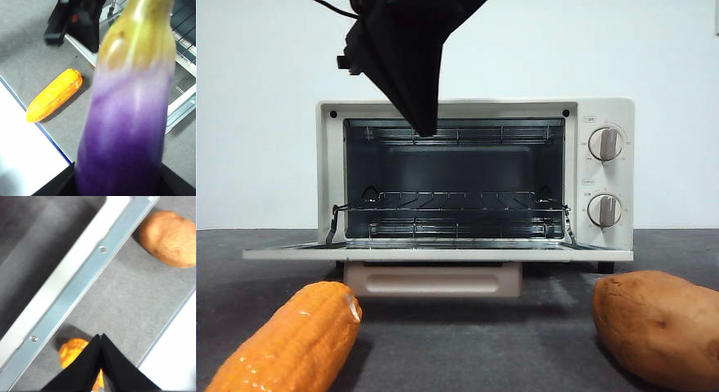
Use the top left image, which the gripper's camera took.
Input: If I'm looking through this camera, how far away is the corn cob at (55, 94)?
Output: 42.4 cm
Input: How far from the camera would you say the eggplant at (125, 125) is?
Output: 8.4 cm
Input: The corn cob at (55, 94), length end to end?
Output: 13.9 cm
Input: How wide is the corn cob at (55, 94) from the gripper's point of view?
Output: 4.5 cm
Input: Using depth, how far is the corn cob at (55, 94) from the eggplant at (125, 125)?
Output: 36.3 cm
